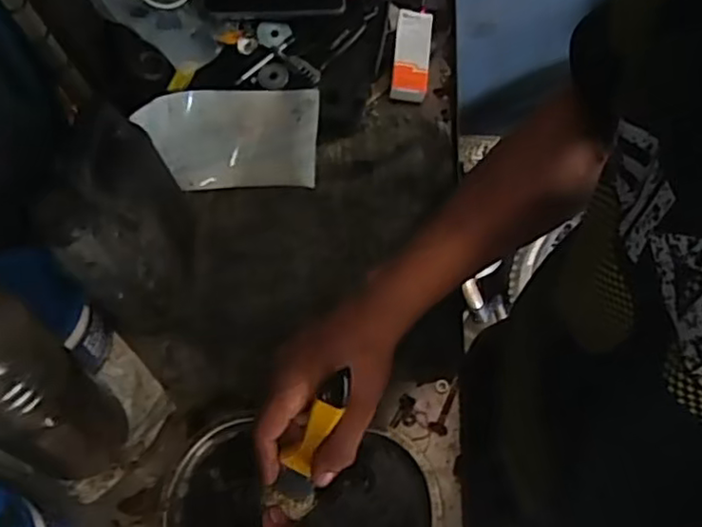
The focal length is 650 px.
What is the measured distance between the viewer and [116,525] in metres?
0.550

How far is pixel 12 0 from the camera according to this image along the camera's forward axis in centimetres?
53.1

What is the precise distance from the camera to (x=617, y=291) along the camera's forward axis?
316 mm

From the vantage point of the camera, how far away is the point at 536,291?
43.3 centimetres

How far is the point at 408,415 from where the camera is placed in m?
0.577

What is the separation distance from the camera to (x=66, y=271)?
0.502 meters

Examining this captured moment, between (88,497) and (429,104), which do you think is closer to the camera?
(88,497)

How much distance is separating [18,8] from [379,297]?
37.8 cm

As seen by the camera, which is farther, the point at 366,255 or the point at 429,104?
the point at 429,104

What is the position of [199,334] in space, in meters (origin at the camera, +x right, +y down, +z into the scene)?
(-0.139, 0.066, 0.609)

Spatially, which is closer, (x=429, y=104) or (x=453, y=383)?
(x=453, y=383)

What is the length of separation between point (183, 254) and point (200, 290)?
0.143 ft

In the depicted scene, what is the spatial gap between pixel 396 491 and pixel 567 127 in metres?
0.324

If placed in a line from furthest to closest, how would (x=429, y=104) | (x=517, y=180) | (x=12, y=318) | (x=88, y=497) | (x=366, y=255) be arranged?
(x=429, y=104), (x=366, y=255), (x=88, y=497), (x=517, y=180), (x=12, y=318)

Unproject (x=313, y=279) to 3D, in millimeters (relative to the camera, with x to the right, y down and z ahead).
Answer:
(-36, 16, 637)

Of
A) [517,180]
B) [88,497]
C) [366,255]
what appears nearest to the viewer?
[517,180]

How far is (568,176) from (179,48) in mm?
425

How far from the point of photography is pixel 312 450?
0.488 metres

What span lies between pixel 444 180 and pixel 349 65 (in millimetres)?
157

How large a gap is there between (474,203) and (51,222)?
0.296 meters

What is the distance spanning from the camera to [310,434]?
48.4 cm

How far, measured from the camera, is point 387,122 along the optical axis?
71.4 centimetres

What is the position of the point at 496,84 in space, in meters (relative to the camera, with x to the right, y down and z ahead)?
(0.260, -0.321, 1.141)
